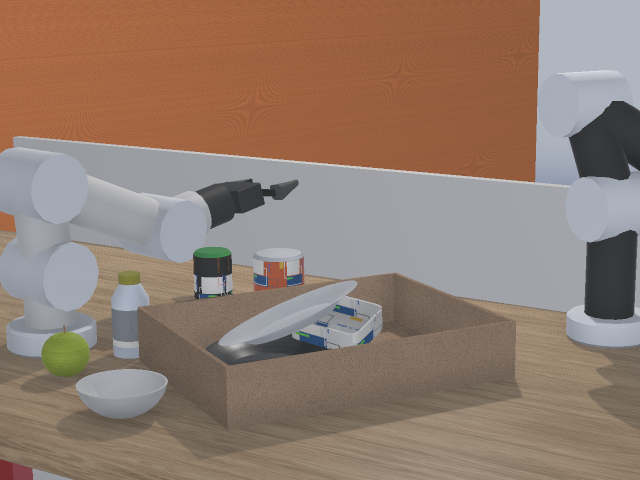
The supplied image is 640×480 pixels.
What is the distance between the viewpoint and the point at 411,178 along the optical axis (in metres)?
2.154

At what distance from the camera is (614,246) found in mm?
1758

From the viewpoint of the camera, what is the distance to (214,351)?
1.698 meters

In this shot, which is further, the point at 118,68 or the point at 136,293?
the point at 118,68

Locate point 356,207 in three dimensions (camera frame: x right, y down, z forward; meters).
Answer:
(0.063, -0.056, 2.224)

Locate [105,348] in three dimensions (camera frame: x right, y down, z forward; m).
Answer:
(-0.298, 0.151, 1.786)

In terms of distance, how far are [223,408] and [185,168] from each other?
1.006m

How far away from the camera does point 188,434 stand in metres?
1.458

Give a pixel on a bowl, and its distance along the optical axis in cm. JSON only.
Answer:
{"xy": [122, 388], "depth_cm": 156.9}

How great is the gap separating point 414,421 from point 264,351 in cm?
31.2

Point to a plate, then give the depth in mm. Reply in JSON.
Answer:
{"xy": [289, 315], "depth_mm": 1704}

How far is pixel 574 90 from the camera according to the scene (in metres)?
1.752

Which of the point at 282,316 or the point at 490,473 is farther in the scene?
the point at 282,316

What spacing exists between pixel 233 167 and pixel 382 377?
2.902 feet

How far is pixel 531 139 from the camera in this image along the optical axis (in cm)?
685.7

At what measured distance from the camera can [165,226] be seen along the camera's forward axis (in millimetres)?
1877

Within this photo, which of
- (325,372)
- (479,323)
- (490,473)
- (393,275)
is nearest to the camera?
(490,473)

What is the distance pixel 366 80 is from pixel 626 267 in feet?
13.811

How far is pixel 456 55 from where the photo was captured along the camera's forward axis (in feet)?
20.743
